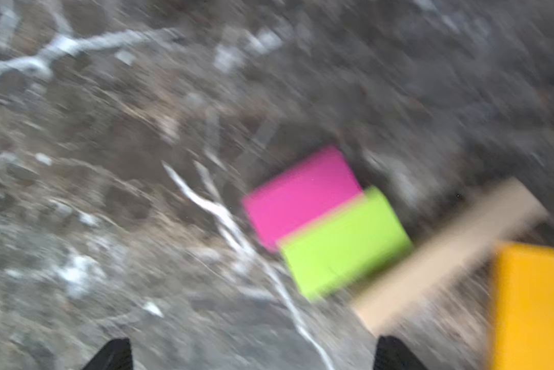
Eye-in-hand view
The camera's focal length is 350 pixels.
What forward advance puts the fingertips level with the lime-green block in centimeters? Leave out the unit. 7.9
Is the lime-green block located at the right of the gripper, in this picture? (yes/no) yes
